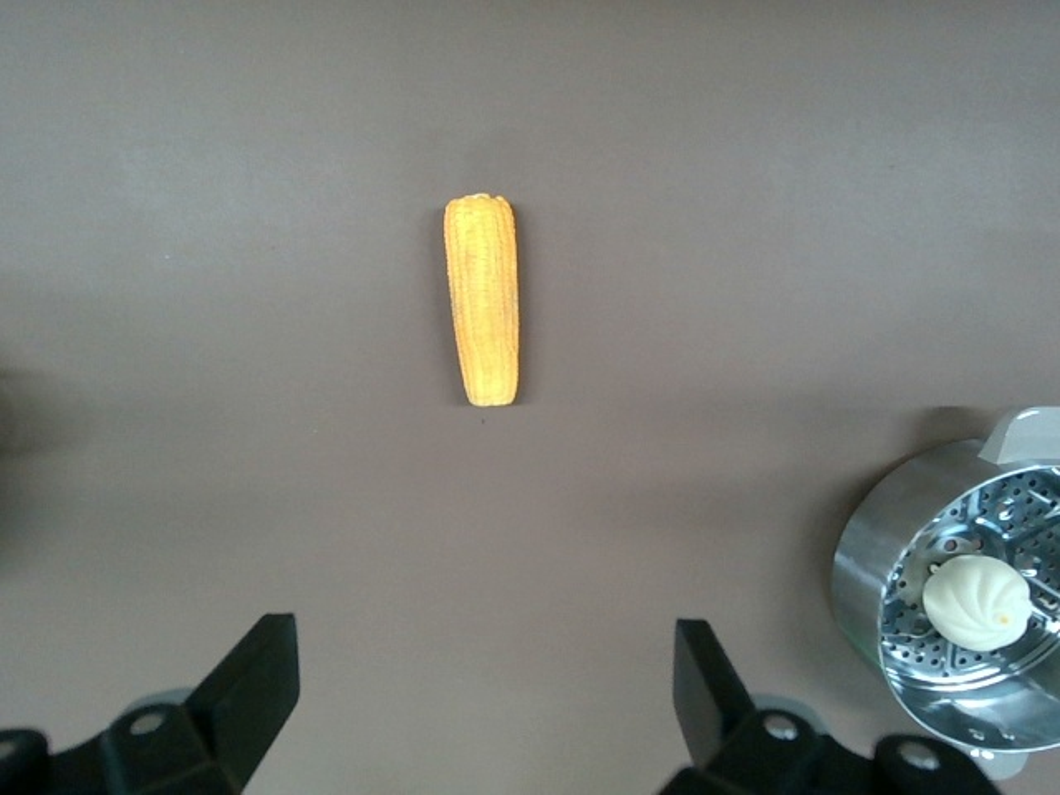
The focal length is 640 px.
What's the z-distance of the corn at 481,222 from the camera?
Approximately 17.7 inches.
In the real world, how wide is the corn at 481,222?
Approximately 1.9 inches.
